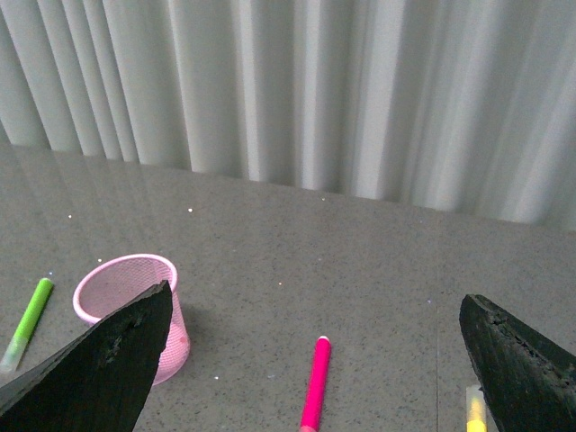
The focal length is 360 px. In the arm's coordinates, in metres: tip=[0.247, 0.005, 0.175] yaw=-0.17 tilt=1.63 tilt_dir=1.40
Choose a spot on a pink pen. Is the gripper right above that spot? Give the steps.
Pink pen: at (315, 398)
Where the gripper would land: below the image
Error right in the image: about 0.009 m
Error up in the image: about 0.141 m
Image right, in the arm's axes = (cos(yaw), sin(yaw)) = (cos(-0.17), sin(-0.17)) = (0.986, -0.169)
Image up, in the arm's axes = (-sin(yaw), cos(yaw)) = (0.169, 0.986)
Move = error right * image right + error up * image up = 0.009 * (0.986, -0.169) + 0.141 * (0.169, 0.986) = (0.033, 0.138) m
New position = tip + move = (0.247, 0.005) + (0.033, 0.138) = (0.280, 0.143) m
Length of the move = sqrt(0.033^2 + 0.138^2) = 0.142 m
Lined up (within 0.02 m)? 0.142 >= 0.02, so no
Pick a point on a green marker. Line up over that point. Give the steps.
Green marker: at (24, 328)
Where the gripper would land: below the image
Error right in the image: about -0.312 m
Error up in the image: about 0.219 m
Image right, in the arm's axes = (cos(yaw), sin(yaw)) = (cos(-0.17), sin(-0.17)) = (0.986, -0.169)
Image up, in the arm's axes = (-sin(yaw), cos(yaw)) = (0.169, 0.986)
Move = error right * image right + error up * image up = -0.312 * (0.986, -0.169) + 0.219 * (0.169, 0.986) = (-0.271, 0.269) m
New position = tip + move = (0.247, 0.005) + (-0.271, 0.269) = (-0.024, 0.274) m
Length of the move = sqrt((-0.271)^2 + 0.269^2) = 0.382 m
Lined up before moving (within 0.02 m)? 0.382 >= 0.02, so no
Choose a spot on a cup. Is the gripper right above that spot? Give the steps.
Cup: at (122, 278)
Where the gripper would land: below the image
Error right in the image: about -0.181 m
Error up in the image: about 0.216 m
Image right, in the arm's axes = (cos(yaw), sin(yaw)) = (cos(-0.17), sin(-0.17)) = (0.986, -0.169)
Image up, in the arm's axes = (-sin(yaw), cos(yaw)) = (0.169, 0.986)
Move = error right * image right + error up * image up = -0.181 * (0.986, -0.169) + 0.216 * (0.169, 0.986) = (-0.142, 0.244) m
New position = tip + move = (0.247, 0.005) + (-0.142, 0.244) = (0.105, 0.249) m
Length of the move = sqrt((-0.142)^2 + 0.244^2) = 0.282 m
Lined up (within 0.02 m)? 0.282 >= 0.02, so no
